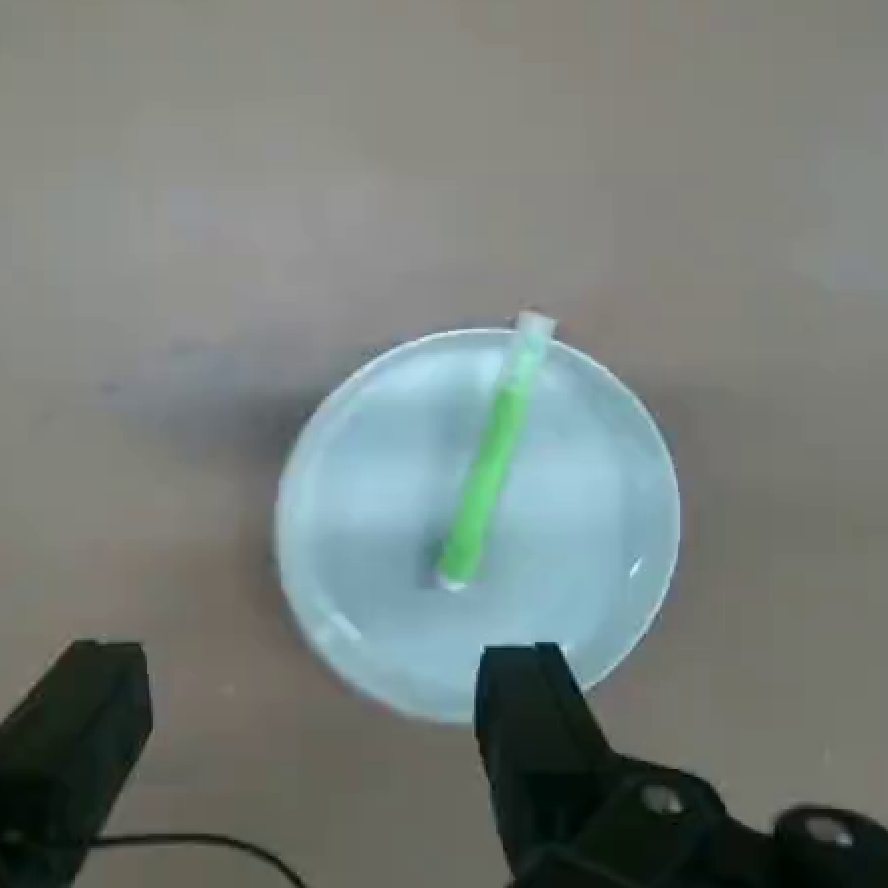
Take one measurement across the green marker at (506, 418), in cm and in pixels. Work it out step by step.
Physical span ≈ 13.3 cm
Edges: (451, 589), (540, 316)
Apparent span = sqrt((540 - 451)^2 + (589 - 316)^2) = 287 px
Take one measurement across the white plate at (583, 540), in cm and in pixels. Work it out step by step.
Physical span ≈ 18.7 cm
Edges: (282, 575), (671, 465)
Apparent span = sqrt((671 - 282)^2 + (575 - 465)^2) = 404 px
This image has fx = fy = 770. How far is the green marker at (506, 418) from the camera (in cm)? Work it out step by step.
Distance from the camera = focal length * physical span / apparent span = 770 * 13.3 / 287 = 35.7 cm
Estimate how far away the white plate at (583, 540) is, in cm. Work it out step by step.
Distance from the camera = focal length * physical span / apparent span = 770 * 18.7 / 404 = 35.6 cm
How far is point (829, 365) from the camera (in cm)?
36.9
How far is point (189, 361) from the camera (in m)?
0.357
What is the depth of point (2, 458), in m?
0.358
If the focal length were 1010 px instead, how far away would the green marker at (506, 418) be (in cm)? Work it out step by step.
Distance from the camera = focal length * physical span / apparent span = 1010 * 13.3 / 287 = 46.8 cm
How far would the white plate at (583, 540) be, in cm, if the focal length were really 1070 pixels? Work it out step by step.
Distance from the camera = focal length * physical span / apparent span = 1070 * 18.7 / 404 = 49.5 cm
